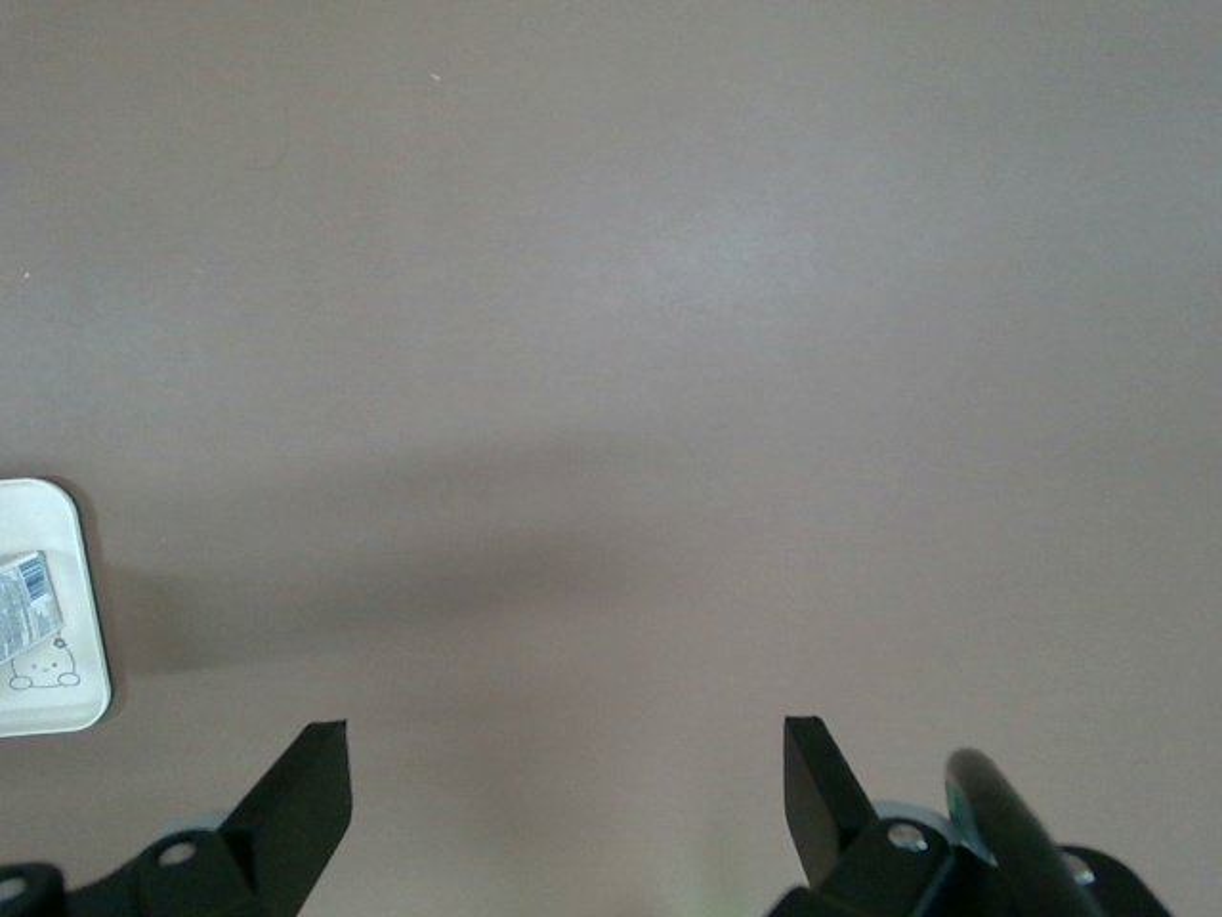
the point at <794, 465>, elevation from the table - 0.000 m
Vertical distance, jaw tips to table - 0.445 m
